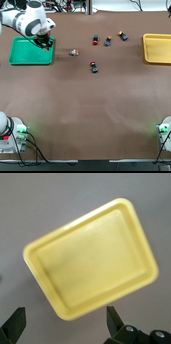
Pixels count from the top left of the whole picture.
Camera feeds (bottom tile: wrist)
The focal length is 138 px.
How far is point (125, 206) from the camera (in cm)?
36.7
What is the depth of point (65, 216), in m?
0.39
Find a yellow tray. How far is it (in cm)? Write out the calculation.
Pixel: (92, 259)
Edges: (40, 287), (145, 235)
Span in the image = √((145 − 40)² + (287 − 235)²) = 117 px
Real span ≈ 33.6 cm
Depth = focal length × real span ÷ span in the image = 138 × 33.6 ÷ 117 = 39.6 cm
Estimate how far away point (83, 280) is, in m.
0.43
